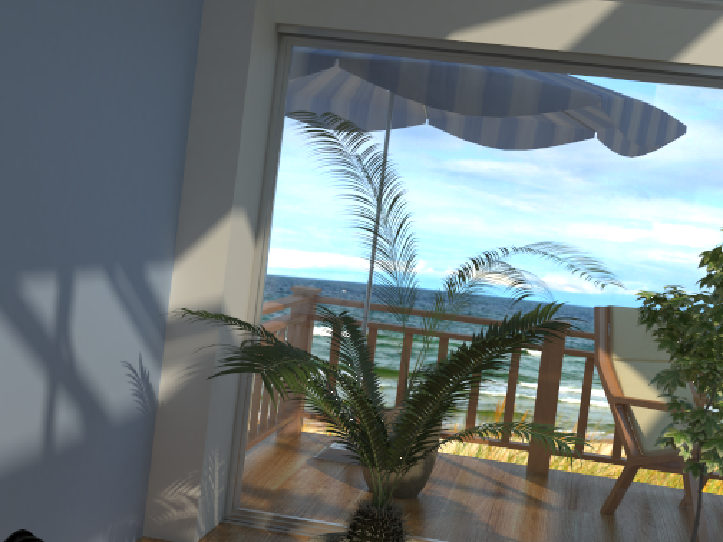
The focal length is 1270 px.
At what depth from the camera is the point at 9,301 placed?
3413 millimetres

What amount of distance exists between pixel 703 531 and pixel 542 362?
34.7 inches

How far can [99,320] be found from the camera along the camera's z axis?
4.08 meters

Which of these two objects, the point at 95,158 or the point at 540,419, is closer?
the point at 95,158

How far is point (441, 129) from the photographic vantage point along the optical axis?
4979 mm

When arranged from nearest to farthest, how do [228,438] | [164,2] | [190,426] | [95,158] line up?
[95,158]
[164,2]
[190,426]
[228,438]

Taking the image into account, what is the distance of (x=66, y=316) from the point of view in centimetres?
381

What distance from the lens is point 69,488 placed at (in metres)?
4.02

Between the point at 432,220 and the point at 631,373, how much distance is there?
0.97 metres

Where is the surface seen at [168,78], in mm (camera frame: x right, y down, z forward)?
(-671, -672, 4422)

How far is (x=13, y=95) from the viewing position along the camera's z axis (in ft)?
10.7

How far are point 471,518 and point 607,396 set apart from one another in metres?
0.72

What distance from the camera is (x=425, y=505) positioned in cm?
505

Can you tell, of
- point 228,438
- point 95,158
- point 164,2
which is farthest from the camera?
point 228,438

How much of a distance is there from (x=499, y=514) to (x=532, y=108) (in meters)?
1.59

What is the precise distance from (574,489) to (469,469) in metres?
0.41

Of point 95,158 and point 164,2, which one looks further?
point 164,2

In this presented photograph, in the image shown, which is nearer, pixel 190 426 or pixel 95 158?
pixel 95 158

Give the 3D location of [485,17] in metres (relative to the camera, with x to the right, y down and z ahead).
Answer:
(0.47, -0.96, 4.81)

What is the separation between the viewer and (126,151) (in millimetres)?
4124

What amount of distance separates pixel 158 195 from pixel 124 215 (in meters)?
0.33

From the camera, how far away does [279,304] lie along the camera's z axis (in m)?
5.12

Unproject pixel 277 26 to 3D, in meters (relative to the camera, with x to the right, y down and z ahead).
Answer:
(-0.33, -0.96, 4.99)
